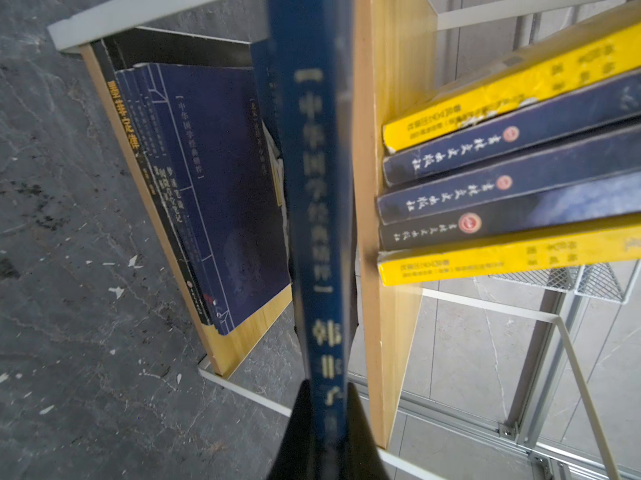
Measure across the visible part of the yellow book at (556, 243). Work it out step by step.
Actual size ≈ 1.4 cm
Edge pixels: (554, 227), (559, 266)
Apparent size = √((559 − 554)² + (266 − 227)²) = 39 px
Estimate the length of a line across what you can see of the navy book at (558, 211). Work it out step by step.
Actual size ≈ 1.3 cm
Edge pixels: (555, 189), (561, 224)
Apparent size = √((561 − 555)² + (224 − 189)²) = 36 px
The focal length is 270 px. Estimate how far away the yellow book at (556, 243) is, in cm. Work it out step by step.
Distance = focal length × actual size / apparent size = 270 × 1.4 / 39 = 9.7 cm
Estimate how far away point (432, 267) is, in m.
0.118
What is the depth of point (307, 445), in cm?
6.2
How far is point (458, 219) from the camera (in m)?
0.112
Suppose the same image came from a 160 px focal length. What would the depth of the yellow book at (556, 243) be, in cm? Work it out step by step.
Distance = focal length × actual size / apparent size = 160 × 1.4 / 39 = 5.7 cm
